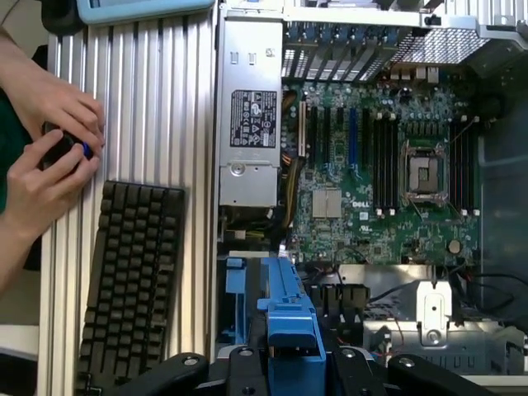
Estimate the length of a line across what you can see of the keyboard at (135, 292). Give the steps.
Real span ≈ 12.1 cm
Edge pixels: (90, 286), (172, 298)
Span in pixels = √((172 - 90)² + (298 - 286)²) = 83 px
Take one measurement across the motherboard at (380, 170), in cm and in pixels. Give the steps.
Real span ≈ 28.8 cm
Edge pixels: (380, 82), (380, 264)
Span in pixels = 264 - 82 = 182 px
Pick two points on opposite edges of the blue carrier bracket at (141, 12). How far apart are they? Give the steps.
Real span ≈ 17.7 cm
Edge pixels: (78, 12), (194, 12)
Span in pixels = 194 - 78 = 116 px
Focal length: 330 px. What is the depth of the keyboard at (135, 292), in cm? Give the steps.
Distance = focal length · real span / span in pixels = 330 · 12.1 / 83 = 48.1 cm
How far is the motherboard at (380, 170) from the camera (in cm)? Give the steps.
Distance = focal length · real span / span in pixels = 330 · 28.8 / 182 = 52.2 cm
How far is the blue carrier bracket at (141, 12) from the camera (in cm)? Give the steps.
Distance = focal length · real span / span in pixels = 330 · 17.7 / 116 = 50.4 cm
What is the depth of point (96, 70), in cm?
52.7
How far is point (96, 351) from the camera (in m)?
0.475
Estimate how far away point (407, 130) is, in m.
0.511
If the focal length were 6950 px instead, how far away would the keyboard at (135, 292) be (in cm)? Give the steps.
Distance = focal length · real span / span in pixels = 6950 · 12.1 / 83 = 1013.2 cm
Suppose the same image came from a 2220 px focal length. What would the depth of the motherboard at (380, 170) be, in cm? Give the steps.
Distance = focal length · real span / span in pixels = 2220 · 28.8 / 182 = 351.3 cm
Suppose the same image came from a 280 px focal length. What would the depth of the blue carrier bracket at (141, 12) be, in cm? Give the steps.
Distance = focal length · real span / span in pixels = 280 · 17.7 / 116 = 42.7 cm
